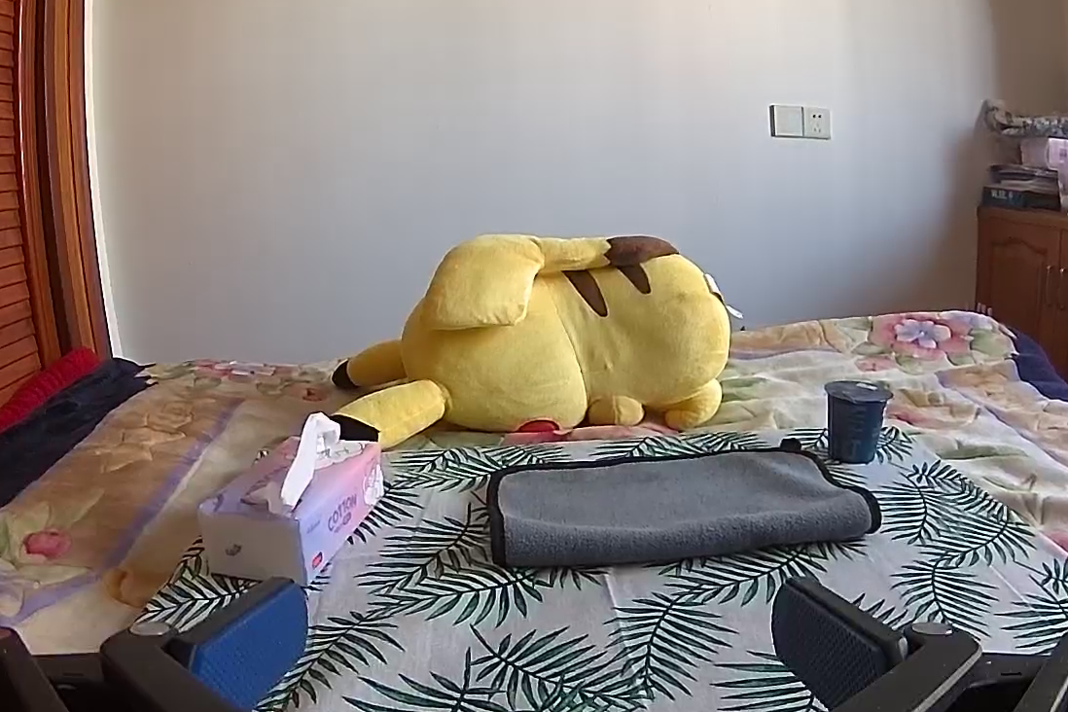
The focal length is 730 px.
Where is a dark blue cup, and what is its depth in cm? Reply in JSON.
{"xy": [859, 403], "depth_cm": 61.0}
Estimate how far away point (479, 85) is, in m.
1.60
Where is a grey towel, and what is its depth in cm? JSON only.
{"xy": [751, 499], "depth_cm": 55.0}
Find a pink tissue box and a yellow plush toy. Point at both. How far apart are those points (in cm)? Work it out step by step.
Pink tissue box: at (259, 543), depth ≈ 45.5 cm
Yellow plush toy: at (524, 328), depth ≈ 76.7 cm
Difference across the image ≈ 24.7 cm
Depth difference = 76.7 - 45.5 = 31.2 cm
Distance = √(difference across the image² + depth difference²) = √(24.7² + 31.2²) = 39.8 cm
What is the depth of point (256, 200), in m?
1.66
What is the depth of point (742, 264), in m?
1.77
